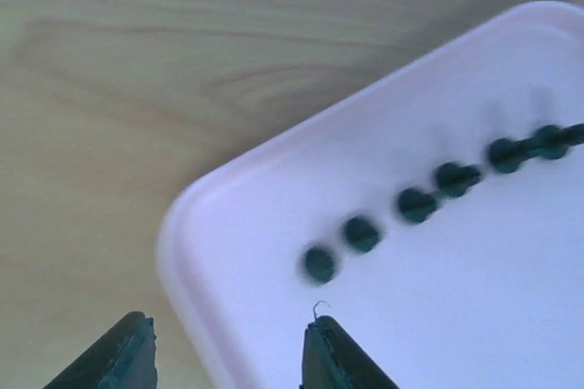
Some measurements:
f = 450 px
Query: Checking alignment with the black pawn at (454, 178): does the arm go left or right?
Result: Easy: right.
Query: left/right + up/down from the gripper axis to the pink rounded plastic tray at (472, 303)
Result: Move 10.2 cm right and 5.9 cm down.
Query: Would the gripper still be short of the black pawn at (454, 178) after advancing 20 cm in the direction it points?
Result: No.
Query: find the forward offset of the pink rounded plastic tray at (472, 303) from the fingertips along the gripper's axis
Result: 8.1 cm ahead.
